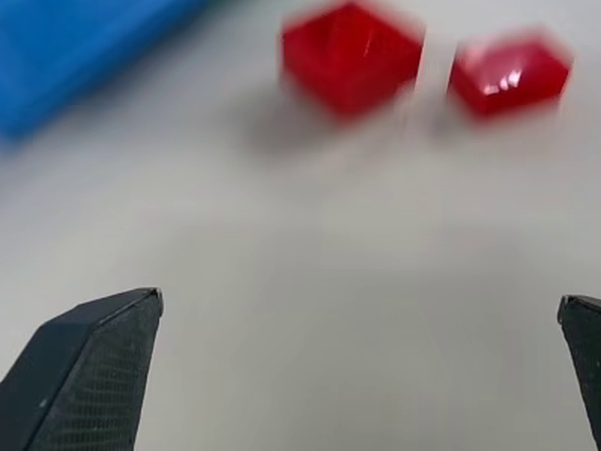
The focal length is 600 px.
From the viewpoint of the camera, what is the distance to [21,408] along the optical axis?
0.204 feet

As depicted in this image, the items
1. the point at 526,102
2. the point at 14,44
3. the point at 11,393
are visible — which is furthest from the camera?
the point at 526,102

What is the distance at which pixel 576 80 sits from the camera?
0.665 ft

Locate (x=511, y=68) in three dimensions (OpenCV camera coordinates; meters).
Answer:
(0.065, -0.048, 0.185)

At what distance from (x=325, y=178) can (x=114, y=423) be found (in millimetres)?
114

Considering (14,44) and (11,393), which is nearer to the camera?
(11,393)

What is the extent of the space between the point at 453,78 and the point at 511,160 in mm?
35

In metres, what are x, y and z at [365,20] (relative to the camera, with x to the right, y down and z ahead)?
(0.021, -0.065, 0.193)

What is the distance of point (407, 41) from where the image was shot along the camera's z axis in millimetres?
184

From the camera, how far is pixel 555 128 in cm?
18.8

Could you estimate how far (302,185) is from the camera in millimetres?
177

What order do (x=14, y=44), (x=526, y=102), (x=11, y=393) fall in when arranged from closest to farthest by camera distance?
1. (x=11, y=393)
2. (x=14, y=44)
3. (x=526, y=102)

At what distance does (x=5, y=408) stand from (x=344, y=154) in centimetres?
13.7

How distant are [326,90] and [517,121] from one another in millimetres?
62

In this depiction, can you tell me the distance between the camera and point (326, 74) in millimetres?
181

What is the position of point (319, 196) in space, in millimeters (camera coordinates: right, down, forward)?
(6, -8, 174)

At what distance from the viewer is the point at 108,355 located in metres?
0.077

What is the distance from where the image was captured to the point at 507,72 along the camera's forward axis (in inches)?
7.23

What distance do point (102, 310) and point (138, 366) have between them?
0.038 ft

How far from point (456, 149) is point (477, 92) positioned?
1.9cm

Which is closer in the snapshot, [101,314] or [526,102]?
[101,314]

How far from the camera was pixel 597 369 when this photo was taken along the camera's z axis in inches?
3.41
